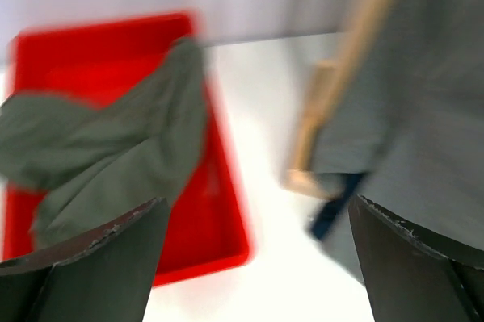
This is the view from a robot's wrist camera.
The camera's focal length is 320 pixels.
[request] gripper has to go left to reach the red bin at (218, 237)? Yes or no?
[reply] Yes
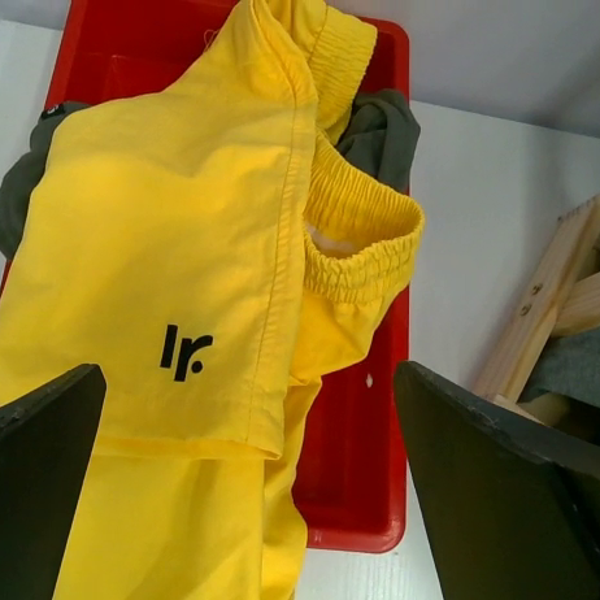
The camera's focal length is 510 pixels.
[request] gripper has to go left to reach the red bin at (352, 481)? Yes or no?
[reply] No
